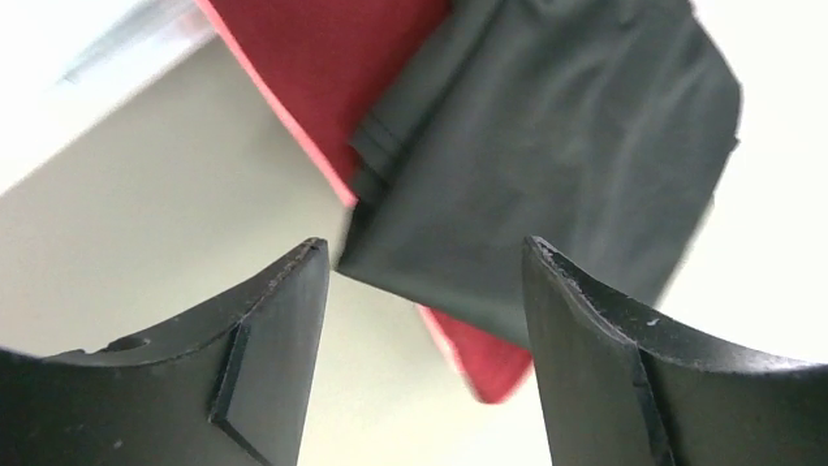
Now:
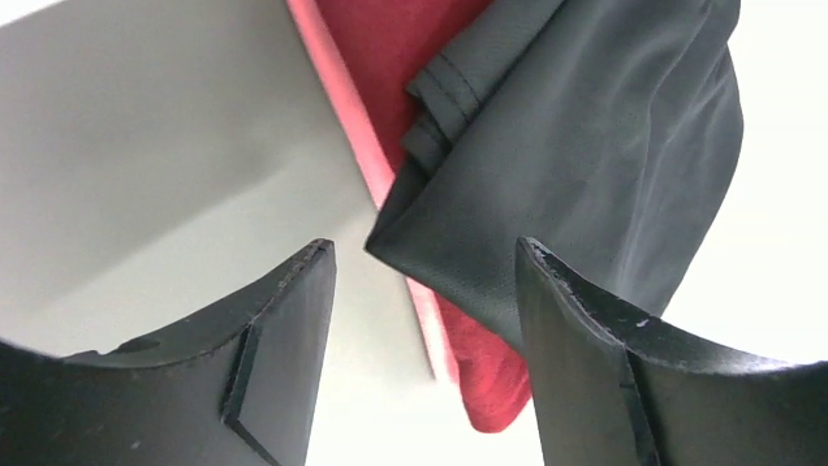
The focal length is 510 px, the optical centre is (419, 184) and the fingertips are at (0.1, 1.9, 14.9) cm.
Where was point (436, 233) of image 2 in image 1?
[391, 253]
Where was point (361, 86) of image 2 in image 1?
[319, 146]
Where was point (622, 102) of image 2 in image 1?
[551, 119]
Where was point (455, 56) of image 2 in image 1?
[380, 113]
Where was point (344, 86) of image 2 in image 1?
[309, 148]
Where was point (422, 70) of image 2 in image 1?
[357, 128]
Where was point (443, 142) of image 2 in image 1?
[380, 182]
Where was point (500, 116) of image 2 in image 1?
[428, 152]
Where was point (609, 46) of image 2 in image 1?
[529, 76]
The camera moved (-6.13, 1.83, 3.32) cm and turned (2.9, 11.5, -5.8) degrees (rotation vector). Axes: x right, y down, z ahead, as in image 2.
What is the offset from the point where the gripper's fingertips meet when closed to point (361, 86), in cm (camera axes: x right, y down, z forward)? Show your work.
Same point in image 1: (319, 146)
Lens distortion: small
With the camera's turn undone = (319, 146) rotated by (-2.9, -11.5, 5.8) degrees = (211, 154)
Parallax in x = 211 - 361 = -150 px
Pixels from centre = 211 - 419 = -208 px
Depth = (focal length * move right - pixels from centre * move ahead) / parallax = (510 * (-6.13) - (-208) * 3.32) / (-150) = (-3126.3 - (-690.56)) / (-150) = -2435.74 / (-150) = 16.2 cm
Right of the camera = (x - centre x) * depth / focal length = (361 - 419) * 16.2 / 510 = -1.8 cm
Down from the camera = (y - centre y) * depth / focal length = (86 - 184) * 16.2 / 510 = -3.1 cm
Offset = (right, down, depth) - fingertips = (-1.8, -3.1, 16.2) - (0.1, 1.9, 14.9) = (-1.9, -5.0, 1.3) cm
If I closed now, would that point be between the fingertips? no
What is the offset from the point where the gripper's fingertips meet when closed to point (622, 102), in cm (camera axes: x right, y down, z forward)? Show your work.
Same point in image 1: (551, 119)
Lens distortion: small
With the camera's turn undone = (551, 119) rotated by (-2.9, -11.5, 5.8) degrees = (450, 155)
Parallax in x = 450 - 622 = -172 px
Pixels from centre = 450 - 419 = 31 px
Depth = (focal length * move right - pixels from centre * move ahead) / parallax = (510 * (-6.13) - 31 * 3.32) / (-172) = (-3126.3 - 102.92) / (-172) = -3229.22 / (-172) = 18.8 cm
Right of the camera = (x - centre x) * depth / focal length = (622 - 419) * 18.8 / 510 = 7.5 cm
Down from the camera = (y - centre y) * depth / focal length = (102 - 184) * 18.8 / 510 = -3.0 cm
Offset = (right, down, depth) - fingertips = (7.5, -3.0, 18.8) - (0.1, 1.9, 14.9) = (7.4, -4.9, 3.9) cm
If I closed now, would that point be between the fingertips? no
